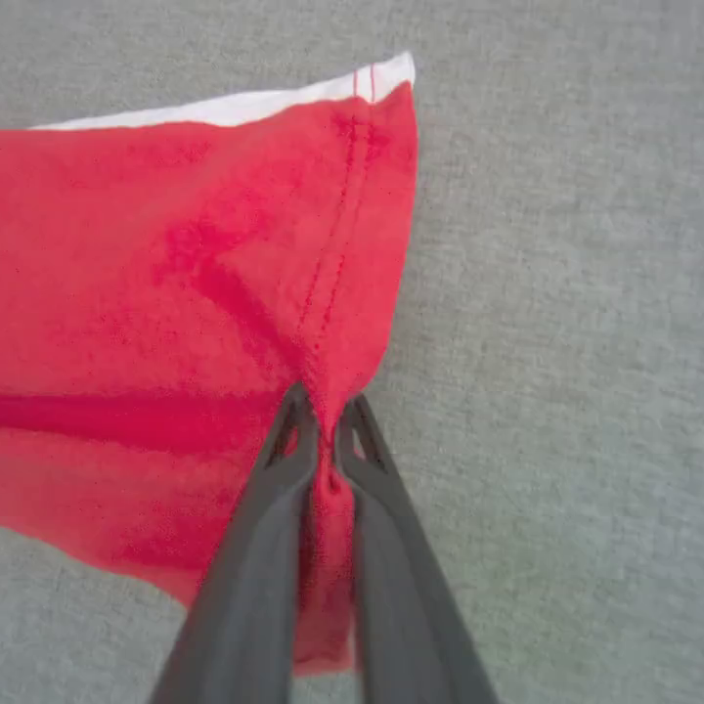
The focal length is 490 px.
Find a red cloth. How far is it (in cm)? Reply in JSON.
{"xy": [12, 316], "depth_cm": 15.0}
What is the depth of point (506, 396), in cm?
12.6
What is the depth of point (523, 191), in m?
0.133
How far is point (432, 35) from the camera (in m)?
0.149
